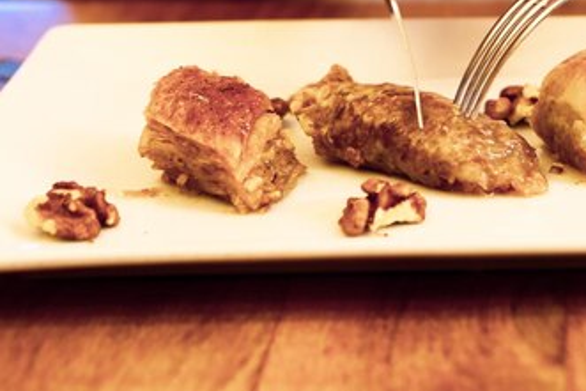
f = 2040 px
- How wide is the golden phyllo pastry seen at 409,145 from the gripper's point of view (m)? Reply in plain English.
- Close to 0.026m.
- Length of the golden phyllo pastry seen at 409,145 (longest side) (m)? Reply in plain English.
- I'd guess 0.080m.
